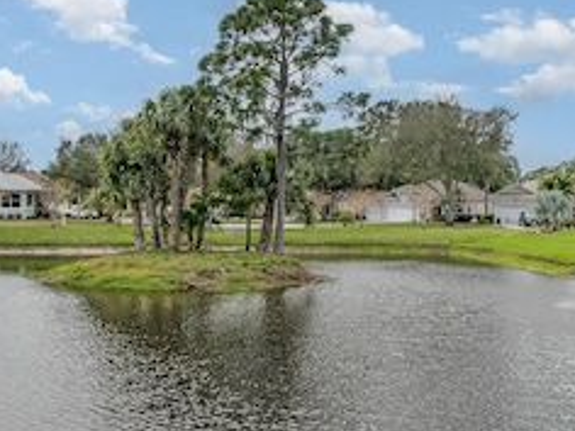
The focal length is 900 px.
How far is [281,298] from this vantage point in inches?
1414

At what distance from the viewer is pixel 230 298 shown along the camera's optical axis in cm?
3571

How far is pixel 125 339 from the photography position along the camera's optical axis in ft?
81.5

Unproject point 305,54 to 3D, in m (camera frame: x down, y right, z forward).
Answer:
(-9.05, 1.02, 50.30)

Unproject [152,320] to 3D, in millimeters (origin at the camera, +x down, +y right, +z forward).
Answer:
(3359, -4351, 28970)

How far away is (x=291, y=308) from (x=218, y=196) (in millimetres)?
15763

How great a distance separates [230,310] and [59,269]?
16.0 meters

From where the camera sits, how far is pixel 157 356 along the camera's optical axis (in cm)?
2213

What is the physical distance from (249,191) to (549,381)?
1213 inches

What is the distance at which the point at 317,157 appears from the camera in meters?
53.2

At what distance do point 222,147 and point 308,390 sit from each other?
27.3 metres

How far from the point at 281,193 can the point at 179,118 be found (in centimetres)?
966

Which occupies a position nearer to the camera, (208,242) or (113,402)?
(113,402)

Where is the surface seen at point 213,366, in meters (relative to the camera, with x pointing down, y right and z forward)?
(3.50, -1.73, 20.95)

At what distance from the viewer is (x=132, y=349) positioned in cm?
2321

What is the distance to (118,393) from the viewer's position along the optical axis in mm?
17942

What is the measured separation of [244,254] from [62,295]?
10.0 m

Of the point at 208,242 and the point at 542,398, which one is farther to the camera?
the point at 208,242

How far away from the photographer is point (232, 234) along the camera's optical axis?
75.2m

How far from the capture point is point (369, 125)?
56.4 metres
